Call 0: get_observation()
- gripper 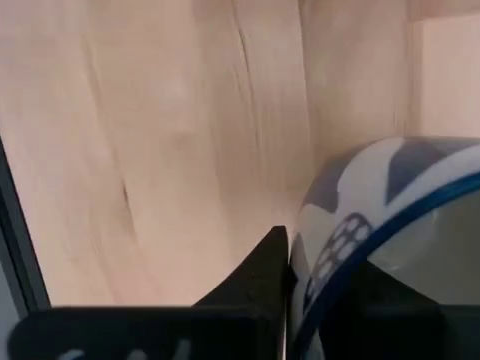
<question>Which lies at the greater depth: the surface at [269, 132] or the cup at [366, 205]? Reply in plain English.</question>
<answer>Of the surface at [269, 132] and the cup at [366, 205], the camera is farther from the surface at [269, 132].</answer>
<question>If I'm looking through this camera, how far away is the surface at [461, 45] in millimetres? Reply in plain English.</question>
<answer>The camera sees the surface at [461, 45] at a depth of 130mm.</answer>
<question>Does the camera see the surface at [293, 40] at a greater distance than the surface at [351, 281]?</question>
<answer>Yes</answer>
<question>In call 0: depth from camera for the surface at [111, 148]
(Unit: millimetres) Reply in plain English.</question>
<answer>The distance between the camera and the surface at [111, 148] comes out to 157mm.</answer>
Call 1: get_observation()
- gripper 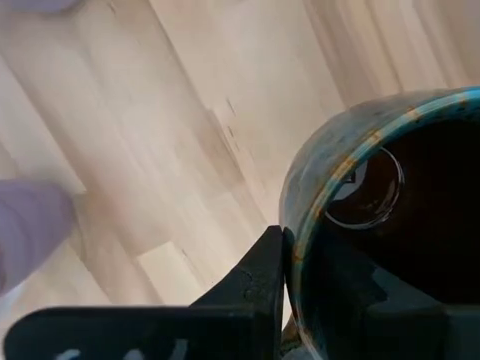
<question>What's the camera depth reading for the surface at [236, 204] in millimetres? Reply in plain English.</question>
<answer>By my estimate, the surface at [236, 204] is 311mm from the camera.</answer>
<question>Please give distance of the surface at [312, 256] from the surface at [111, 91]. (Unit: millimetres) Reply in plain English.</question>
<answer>distance from the surface at [312, 256] to the surface at [111, 91] is roughly 269mm</answer>
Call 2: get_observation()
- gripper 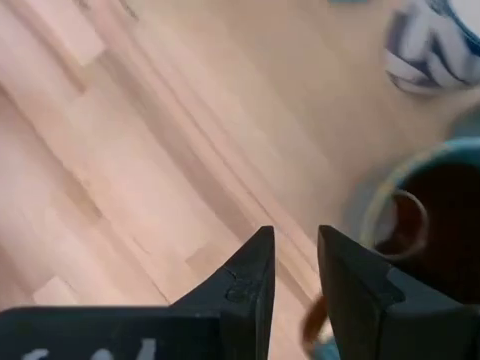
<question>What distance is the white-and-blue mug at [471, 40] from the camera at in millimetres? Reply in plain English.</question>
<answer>The estimated depth of the white-and-blue mug at [471, 40] from the camera is 220mm.</answer>
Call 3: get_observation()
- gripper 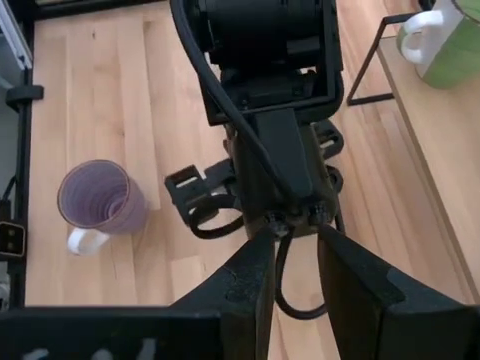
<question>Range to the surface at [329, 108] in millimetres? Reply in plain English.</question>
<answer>The surface at [329, 108] is at a depth of 194mm.</answer>
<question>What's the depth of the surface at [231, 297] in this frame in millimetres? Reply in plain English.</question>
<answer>From where the picture was taken, the surface at [231, 297] is about 61mm away.</answer>
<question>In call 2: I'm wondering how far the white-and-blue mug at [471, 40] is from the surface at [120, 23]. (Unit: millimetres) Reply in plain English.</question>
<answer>The distance separating the surface at [120, 23] and the white-and-blue mug at [471, 40] is roughly 385mm.</answer>
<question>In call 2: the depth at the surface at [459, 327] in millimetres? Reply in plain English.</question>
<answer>From the lens, the surface at [459, 327] is about 38mm away.</answer>
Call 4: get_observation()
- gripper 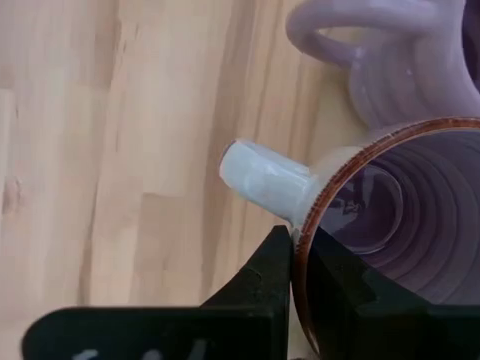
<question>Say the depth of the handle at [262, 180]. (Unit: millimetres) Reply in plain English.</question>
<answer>The handle at [262, 180] has a depth from the camera of 118mm.</answer>
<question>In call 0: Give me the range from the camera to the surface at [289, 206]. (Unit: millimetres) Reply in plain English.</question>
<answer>The surface at [289, 206] is at a depth of 153mm.</answer>
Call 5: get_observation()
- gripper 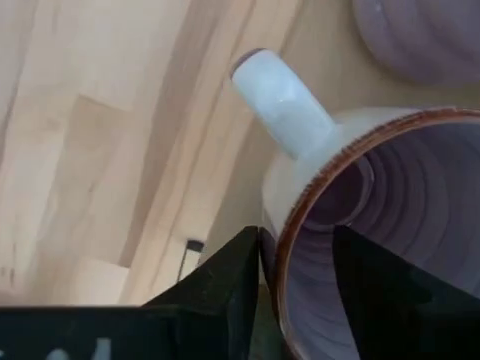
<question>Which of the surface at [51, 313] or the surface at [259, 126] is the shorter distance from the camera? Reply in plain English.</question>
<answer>In this photo, of the surface at [51, 313] and the surface at [259, 126], the one closer to the camera is the surface at [51, 313].</answer>
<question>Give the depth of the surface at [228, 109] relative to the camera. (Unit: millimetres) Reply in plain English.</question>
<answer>From the lens, the surface at [228, 109] is about 309mm away.</answer>
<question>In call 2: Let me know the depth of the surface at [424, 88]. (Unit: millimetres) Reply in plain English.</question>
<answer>In camera coordinates, the surface at [424, 88] has a depth of 234mm.</answer>
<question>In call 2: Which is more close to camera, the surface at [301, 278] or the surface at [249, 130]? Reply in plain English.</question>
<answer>The surface at [301, 278] and the surface at [249, 130] differ in depth, and the closer of them is the surface at [249, 130].</answer>
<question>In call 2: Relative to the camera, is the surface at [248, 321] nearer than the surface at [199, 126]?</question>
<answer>Yes</answer>
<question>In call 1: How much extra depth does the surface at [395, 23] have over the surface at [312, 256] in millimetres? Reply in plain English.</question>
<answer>Measured from the camera, the surface at [395, 23] sits behind the surface at [312, 256] by 175mm.</answer>
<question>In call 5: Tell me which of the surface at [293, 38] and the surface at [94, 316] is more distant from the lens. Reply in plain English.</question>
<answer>Of the surface at [293, 38] and the surface at [94, 316], the camera is farther from the surface at [293, 38].</answer>
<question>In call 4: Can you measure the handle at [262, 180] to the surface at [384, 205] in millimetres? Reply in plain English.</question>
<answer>Measured point to point, the handle at [262, 180] and the surface at [384, 205] are 72mm apart.</answer>
